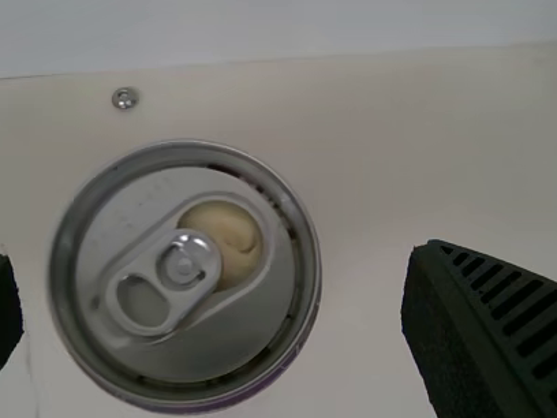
> How much more distant than the point at [460, 406] is the point at [384, 101] (centimetres)? Roughly is fine.
About 21cm
> Depth estimate for the point at [440, 338], please. Give it in centimetres. Roughly is fine.
About 10cm
> Estimate how far from the lens the point at [434, 129] is. Give it in centimetres. Roughly is fine.
About 29cm
